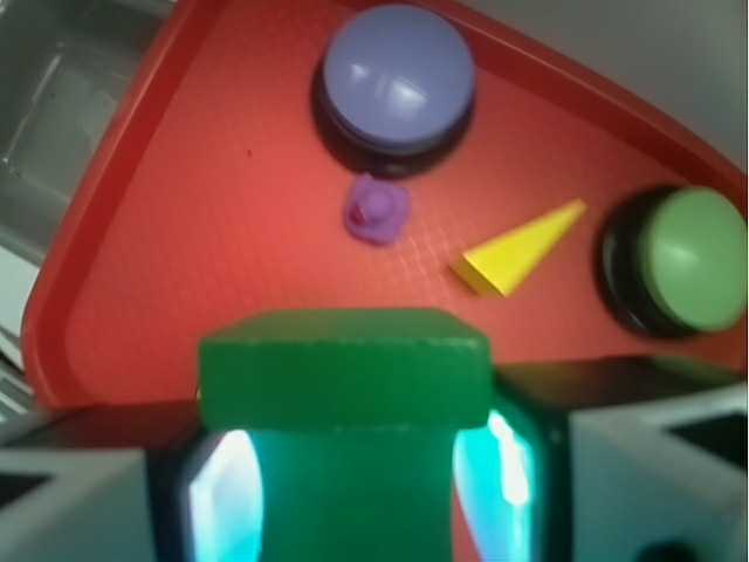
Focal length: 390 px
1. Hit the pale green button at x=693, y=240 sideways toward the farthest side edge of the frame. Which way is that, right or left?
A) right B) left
B) left
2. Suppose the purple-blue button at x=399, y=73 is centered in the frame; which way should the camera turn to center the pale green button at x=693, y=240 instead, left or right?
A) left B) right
B) right
